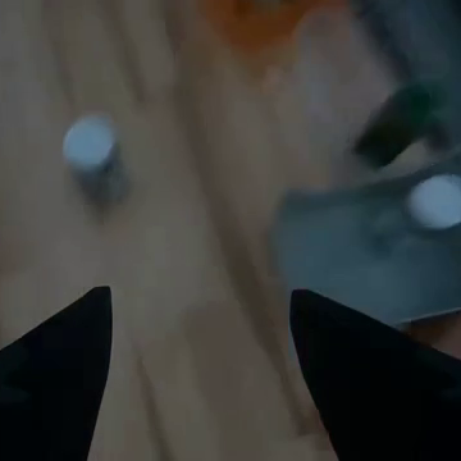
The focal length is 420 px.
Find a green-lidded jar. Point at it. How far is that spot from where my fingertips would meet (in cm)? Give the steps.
Where the fingertips would meet: pixel (210, 305), depth ≈ 10.9 cm
Green-lidded jar: pixel (405, 117), depth ≈ 38.2 cm
Ahead = object depth - fingertip depth = 38.2 - 10.9 = 27.3 cm
Right of the fingertips ≈ 20.6 cm
Down from the fingertips ≈ -12.6 cm
Straight-line distance = sqrt(ahead^2 + right^2 + down^2) = sqrt(27.3^2 + 20.6^2 + (-12.6)^2) = 36.4 cm
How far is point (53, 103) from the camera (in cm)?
51.9
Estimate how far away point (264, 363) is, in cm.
42.7
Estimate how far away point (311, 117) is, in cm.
50.8
